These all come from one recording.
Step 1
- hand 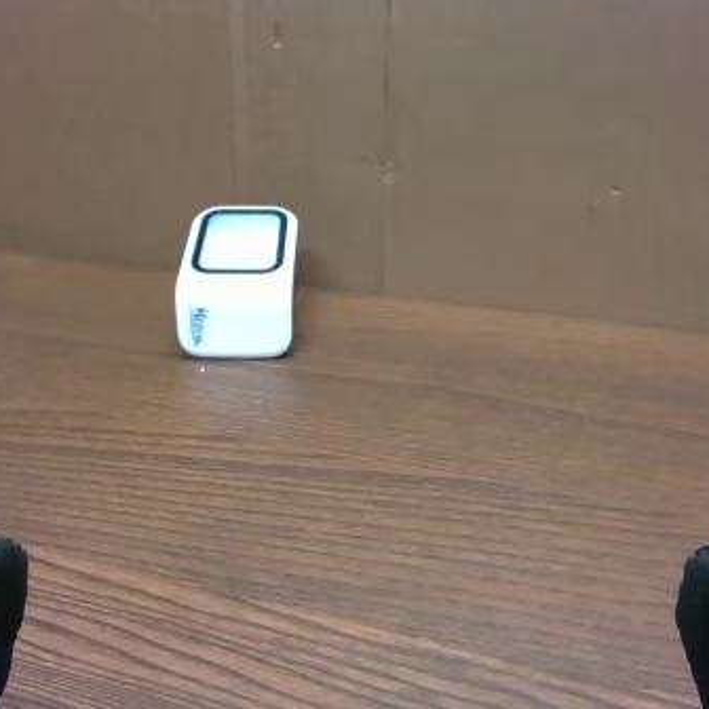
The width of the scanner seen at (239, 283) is 91mm.
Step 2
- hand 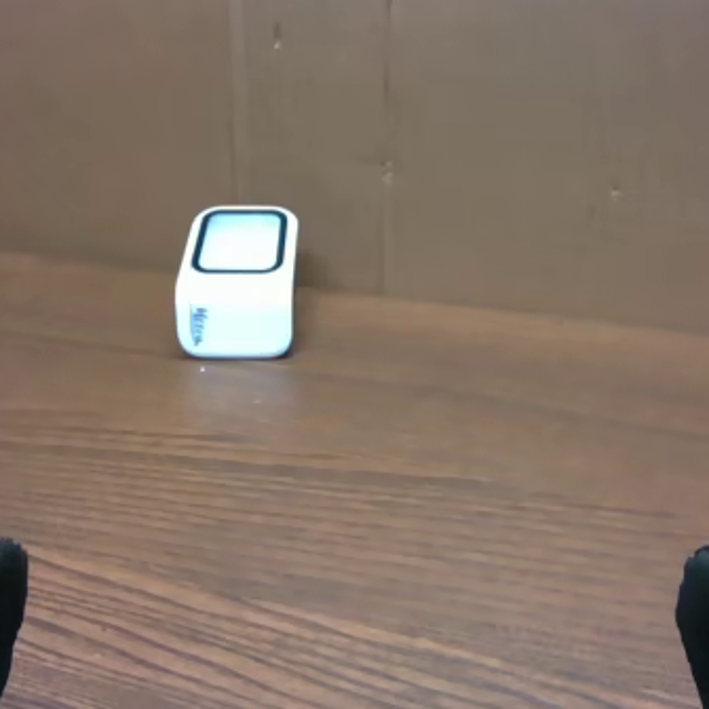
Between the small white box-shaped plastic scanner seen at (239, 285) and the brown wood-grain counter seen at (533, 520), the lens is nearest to the brown wood-grain counter.
